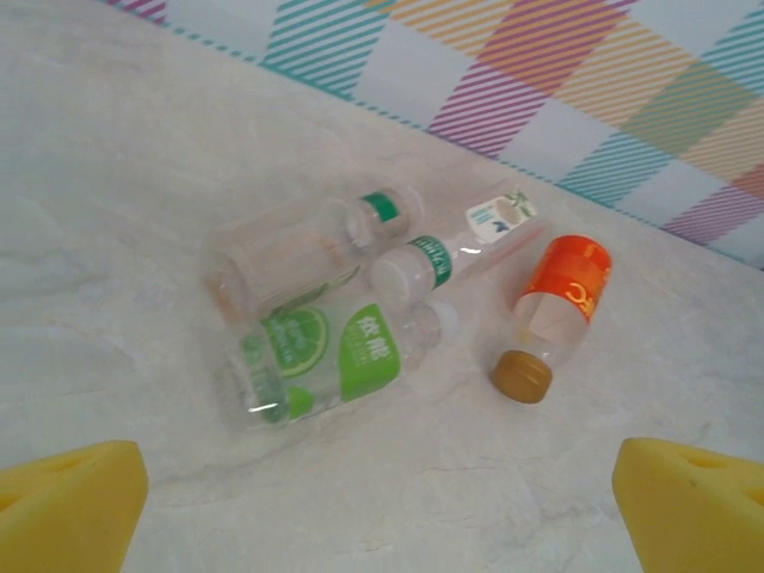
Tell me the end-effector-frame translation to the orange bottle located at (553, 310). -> 13.5 cm to the right, 10.0 cm down and 24.5 cm forward
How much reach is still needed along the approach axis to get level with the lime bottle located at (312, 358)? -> 14.0 cm
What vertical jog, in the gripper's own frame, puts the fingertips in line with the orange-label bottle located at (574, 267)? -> 7.8 cm down
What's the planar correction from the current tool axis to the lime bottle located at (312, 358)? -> 3.4 cm to the left and 7.1 cm down
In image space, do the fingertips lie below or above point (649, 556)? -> above
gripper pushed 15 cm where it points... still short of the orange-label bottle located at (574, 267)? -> yes
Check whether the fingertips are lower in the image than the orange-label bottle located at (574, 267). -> yes
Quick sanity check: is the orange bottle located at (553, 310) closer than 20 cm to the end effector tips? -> no
